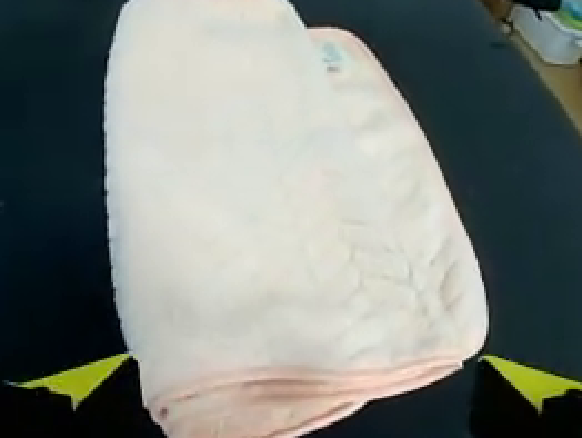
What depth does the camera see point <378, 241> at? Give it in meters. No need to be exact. 0.29 meters
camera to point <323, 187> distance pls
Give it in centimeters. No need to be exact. 30 centimeters
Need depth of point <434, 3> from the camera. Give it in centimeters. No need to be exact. 50 centimeters
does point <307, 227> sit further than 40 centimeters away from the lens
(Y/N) N
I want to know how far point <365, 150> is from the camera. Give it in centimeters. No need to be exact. 33 centimeters
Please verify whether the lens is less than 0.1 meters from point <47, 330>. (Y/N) N
